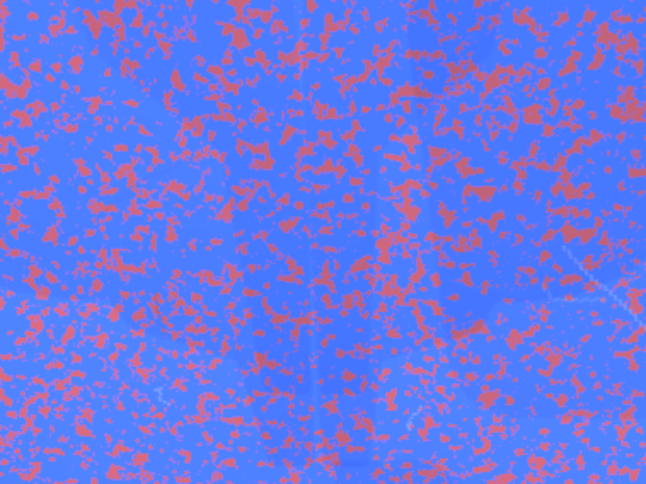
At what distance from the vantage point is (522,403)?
113mm

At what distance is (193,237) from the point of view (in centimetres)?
10.5

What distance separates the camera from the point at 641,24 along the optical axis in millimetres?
95

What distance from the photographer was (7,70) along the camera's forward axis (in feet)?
0.32

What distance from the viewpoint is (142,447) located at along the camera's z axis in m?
0.12

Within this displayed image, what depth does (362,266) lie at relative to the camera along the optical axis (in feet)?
0.35

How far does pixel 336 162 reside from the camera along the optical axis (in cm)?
10.1

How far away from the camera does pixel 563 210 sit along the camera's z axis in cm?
10.3

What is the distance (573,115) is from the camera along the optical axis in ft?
0.33
